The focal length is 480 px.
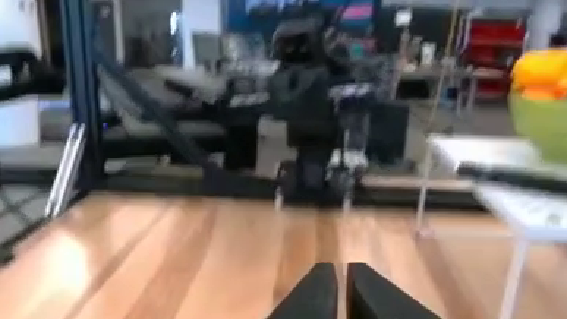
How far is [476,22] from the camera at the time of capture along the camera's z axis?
4.554m

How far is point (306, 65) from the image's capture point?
1.930 ft

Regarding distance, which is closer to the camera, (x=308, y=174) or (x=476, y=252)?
(x=476, y=252)

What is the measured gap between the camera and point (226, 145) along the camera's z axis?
1.037 metres

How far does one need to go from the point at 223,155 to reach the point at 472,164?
660mm

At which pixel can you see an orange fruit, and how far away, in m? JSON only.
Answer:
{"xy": [556, 70], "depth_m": 0.482}

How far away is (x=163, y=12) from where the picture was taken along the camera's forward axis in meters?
4.511

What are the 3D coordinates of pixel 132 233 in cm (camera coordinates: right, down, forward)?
(-19.8, 9.8, 62.4)

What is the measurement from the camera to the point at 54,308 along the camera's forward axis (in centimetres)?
44.1

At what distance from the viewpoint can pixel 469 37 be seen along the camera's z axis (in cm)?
458.4

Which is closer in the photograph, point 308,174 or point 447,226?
point 447,226

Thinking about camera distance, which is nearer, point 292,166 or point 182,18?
point 292,166

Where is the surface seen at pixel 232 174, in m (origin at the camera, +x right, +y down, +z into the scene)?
(-0.083, 0.026, 0.782)

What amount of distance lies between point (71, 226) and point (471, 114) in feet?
14.874

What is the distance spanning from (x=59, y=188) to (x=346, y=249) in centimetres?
42.4

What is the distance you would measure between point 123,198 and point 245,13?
781 mm

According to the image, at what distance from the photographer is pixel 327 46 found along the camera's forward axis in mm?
605

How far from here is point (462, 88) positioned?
15.223 ft
